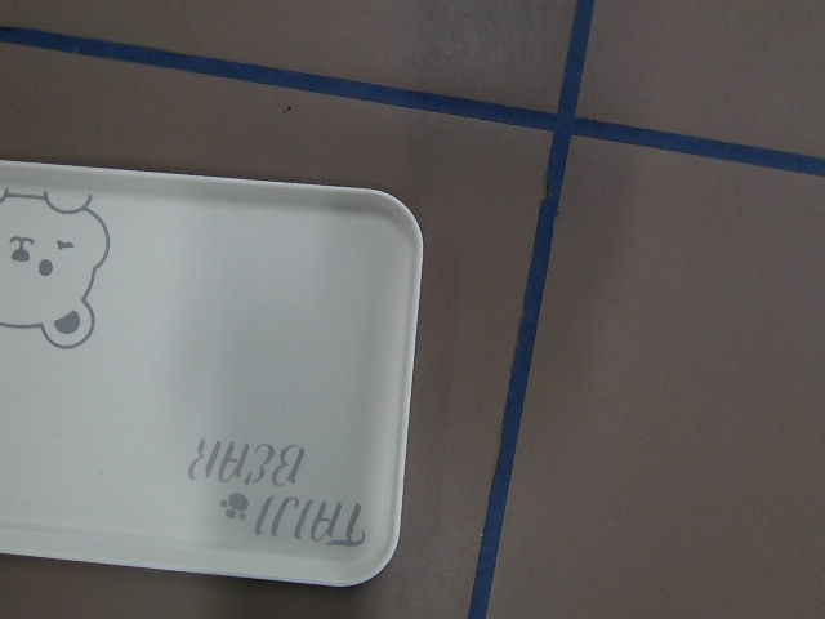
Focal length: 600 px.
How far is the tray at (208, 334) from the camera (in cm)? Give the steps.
Real size ≈ 22.6 cm
Edges: (183, 571), (213, 178)
Size in pixels = √((213 − 183)² + (571 − 178)²) = 394 px
Distance from the camera = focal length × real size / size in pixels = 600 × 22.6 / 394 = 34.4 cm
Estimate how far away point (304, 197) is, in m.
0.344
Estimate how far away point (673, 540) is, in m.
0.344
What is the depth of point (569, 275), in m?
0.345
